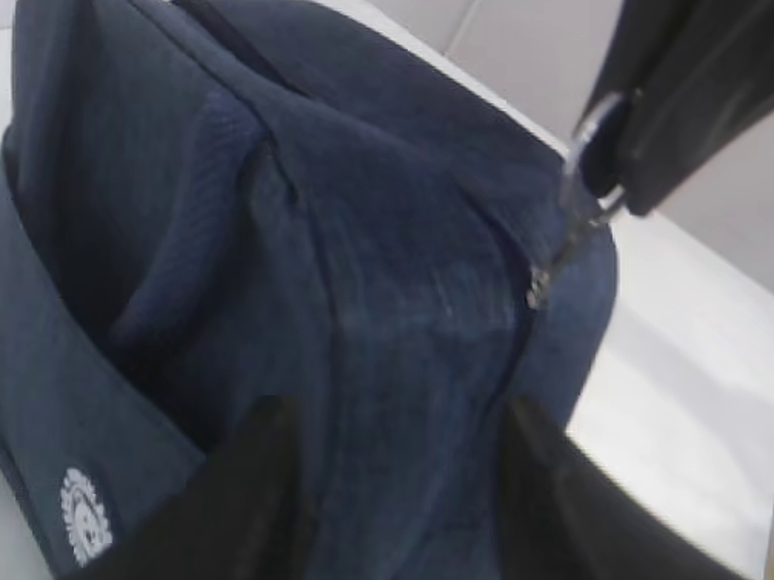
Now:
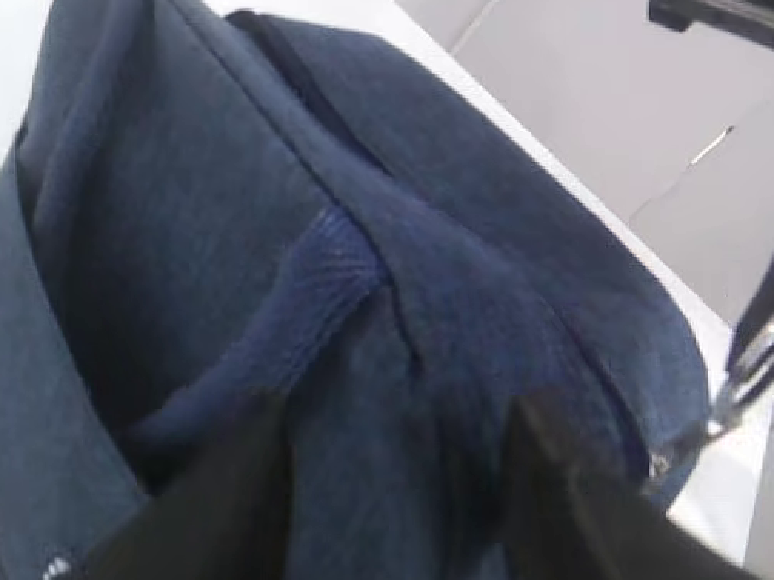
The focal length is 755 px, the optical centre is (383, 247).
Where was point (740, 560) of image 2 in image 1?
out of view
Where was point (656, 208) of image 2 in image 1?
hidden
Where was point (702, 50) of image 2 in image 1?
hidden
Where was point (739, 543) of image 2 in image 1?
[773, 472]
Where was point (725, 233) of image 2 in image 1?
[743, 189]
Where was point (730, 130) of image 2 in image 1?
hidden
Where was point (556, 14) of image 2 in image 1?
[541, 2]
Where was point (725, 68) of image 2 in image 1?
hidden
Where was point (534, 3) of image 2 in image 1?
out of view
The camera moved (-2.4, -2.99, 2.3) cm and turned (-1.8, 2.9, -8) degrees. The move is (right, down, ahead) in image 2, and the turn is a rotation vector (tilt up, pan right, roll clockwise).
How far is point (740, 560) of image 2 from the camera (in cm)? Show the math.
In image 1: out of view, so can't triangulate
Depth ≈ 51.4 cm
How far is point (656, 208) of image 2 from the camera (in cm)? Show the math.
In image 1: hidden, so can't triangulate
Depth ≈ 120.3 cm
